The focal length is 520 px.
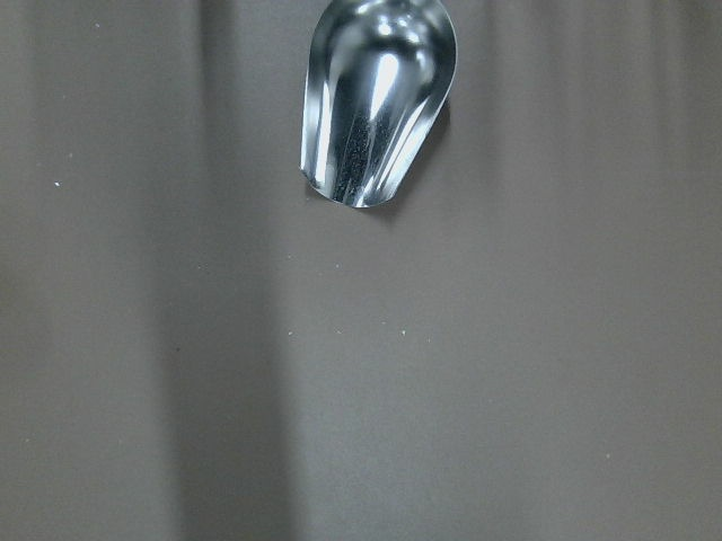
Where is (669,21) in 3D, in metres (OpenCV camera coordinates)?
(0.224, -0.180, 0.379)

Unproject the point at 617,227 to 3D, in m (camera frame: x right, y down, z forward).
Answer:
(0.188, -0.031, 0.384)

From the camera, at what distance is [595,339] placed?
1.270 feet

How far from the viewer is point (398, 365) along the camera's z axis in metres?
0.387

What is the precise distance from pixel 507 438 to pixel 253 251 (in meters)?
0.234

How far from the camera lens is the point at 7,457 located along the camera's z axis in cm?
38.7

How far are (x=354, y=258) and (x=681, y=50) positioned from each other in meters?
0.284

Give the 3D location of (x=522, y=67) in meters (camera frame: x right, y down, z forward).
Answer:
(0.117, -0.147, 0.379)

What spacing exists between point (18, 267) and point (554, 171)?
39.9 centimetres

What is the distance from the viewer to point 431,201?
38.3 cm

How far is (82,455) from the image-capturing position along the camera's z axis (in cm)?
38.7

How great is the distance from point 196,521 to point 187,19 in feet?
1.214

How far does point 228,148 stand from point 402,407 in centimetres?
23.0

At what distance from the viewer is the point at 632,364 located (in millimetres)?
388

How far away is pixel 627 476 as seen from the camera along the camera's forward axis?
39.1 cm

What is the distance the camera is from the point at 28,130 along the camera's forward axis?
379mm

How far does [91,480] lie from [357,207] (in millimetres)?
284

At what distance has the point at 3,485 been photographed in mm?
388
